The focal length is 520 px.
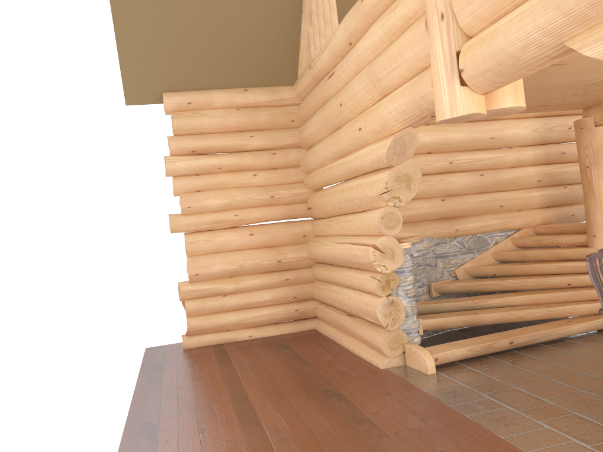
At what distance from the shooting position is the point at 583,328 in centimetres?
681

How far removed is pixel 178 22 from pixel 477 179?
17.4 feet

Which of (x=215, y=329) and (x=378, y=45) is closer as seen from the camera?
(x=378, y=45)

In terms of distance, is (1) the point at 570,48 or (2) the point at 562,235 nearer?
(1) the point at 570,48

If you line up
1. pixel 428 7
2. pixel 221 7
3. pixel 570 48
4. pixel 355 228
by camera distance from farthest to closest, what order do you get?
pixel 221 7, pixel 355 228, pixel 428 7, pixel 570 48

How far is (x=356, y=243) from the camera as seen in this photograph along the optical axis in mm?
6962

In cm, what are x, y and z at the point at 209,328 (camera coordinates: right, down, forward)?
(-157, 175, 893)

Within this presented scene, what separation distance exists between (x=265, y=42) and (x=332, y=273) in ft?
13.3

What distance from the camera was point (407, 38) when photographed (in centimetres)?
491

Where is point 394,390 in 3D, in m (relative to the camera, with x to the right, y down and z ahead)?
(0.99, 1.76, 5.58)

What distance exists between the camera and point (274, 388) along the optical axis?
611 centimetres

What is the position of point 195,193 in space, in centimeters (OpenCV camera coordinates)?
(-181, -55, 897)

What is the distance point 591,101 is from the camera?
6.70m

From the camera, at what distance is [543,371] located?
223 inches

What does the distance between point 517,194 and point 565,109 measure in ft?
5.29

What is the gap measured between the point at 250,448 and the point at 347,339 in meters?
3.41

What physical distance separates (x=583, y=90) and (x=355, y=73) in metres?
2.65

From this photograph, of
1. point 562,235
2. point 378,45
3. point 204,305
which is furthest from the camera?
point 204,305

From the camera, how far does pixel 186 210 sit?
29.1 ft

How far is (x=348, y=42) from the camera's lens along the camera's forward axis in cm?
672

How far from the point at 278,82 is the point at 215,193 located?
229 cm

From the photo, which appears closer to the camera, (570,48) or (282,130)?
(570,48)

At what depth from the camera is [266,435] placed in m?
4.73
